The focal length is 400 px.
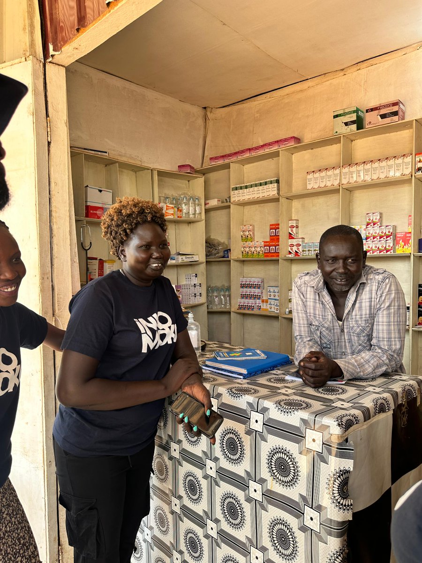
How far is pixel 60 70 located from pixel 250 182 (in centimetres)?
310

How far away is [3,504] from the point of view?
1.66 m

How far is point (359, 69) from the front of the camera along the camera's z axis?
4066 millimetres

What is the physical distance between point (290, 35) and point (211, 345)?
9.38ft

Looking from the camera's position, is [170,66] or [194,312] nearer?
[170,66]

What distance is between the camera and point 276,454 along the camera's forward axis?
138cm

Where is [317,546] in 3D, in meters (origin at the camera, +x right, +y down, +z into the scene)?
(0.33, 0.82, 1.24)

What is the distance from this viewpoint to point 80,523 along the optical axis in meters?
1.47

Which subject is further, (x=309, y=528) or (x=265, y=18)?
(x=265, y=18)

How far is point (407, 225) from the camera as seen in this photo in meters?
3.83

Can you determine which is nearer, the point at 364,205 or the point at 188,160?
the point at 364,205

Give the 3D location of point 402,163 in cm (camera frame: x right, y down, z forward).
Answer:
(170, -105, 356)

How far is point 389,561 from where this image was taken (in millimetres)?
1379

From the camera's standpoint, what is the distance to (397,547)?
599 millimetres

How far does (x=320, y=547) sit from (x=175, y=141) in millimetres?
4601

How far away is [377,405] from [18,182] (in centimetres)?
191

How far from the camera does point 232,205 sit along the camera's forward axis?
190 inches

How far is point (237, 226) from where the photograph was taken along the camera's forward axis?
16.0 ft

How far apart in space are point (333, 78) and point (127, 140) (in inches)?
91.0

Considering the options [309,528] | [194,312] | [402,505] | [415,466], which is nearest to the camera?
[402,505]

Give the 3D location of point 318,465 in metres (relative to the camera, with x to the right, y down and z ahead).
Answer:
(0.33, 0.57, 1.25)

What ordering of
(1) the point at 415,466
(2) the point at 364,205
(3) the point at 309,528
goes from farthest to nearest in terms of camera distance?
(2) the point at 364,205 > (1) the point at 415,466 > (3) the point at 309,528

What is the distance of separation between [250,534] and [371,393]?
2.22 ft
